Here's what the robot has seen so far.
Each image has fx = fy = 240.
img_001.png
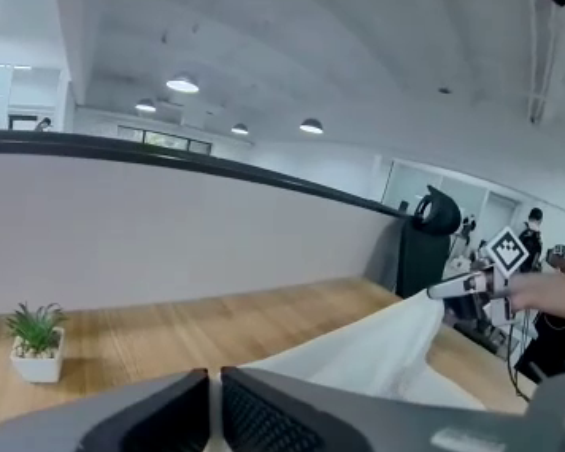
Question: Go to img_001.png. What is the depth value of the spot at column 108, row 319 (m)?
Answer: 0.27 m

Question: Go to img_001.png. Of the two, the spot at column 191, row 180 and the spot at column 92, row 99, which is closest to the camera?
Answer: The spot at column 191, row 180

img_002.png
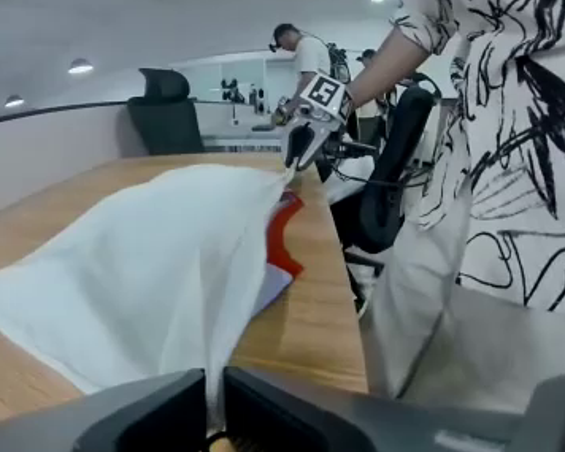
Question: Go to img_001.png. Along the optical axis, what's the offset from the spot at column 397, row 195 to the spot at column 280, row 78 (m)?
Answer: -1.08 m

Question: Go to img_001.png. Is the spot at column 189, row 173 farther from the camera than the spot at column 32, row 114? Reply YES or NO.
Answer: NO

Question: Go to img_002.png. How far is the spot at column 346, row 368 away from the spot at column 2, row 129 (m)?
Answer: 0.86 m

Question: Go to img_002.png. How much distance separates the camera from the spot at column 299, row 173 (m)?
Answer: 0.55 m

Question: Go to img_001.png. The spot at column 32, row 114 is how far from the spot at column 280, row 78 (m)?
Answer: 4.83 m

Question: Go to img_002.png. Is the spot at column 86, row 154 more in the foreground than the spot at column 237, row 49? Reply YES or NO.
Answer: YES

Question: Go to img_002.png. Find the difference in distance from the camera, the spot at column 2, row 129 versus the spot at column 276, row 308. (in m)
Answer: 0.16 m

